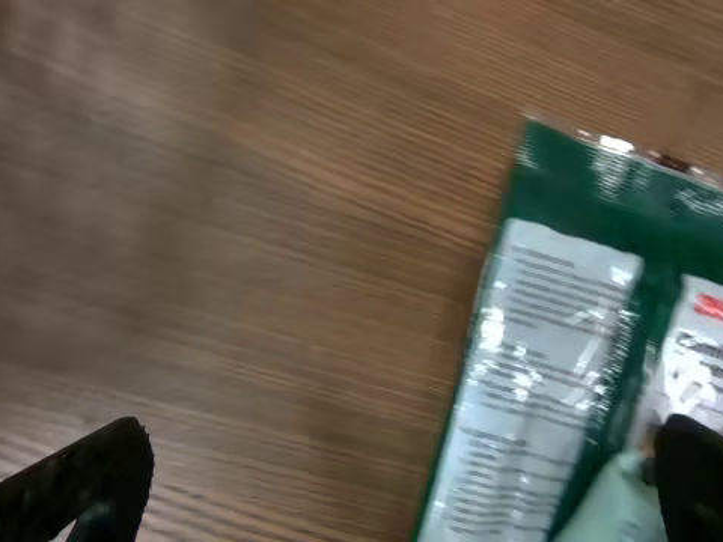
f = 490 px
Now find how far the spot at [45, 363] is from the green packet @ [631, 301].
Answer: ~216 mm
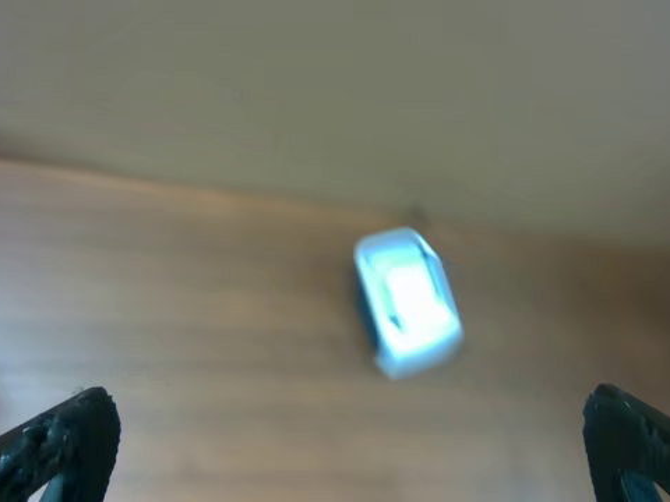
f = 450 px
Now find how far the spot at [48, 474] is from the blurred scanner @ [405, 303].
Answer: ~412 mm
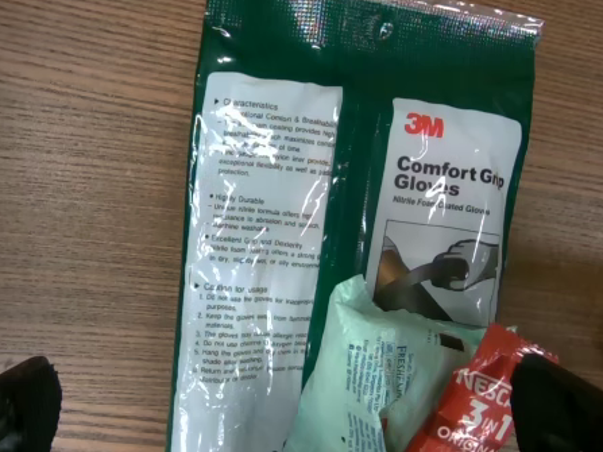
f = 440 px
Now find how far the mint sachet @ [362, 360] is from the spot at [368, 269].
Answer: ~43 mm
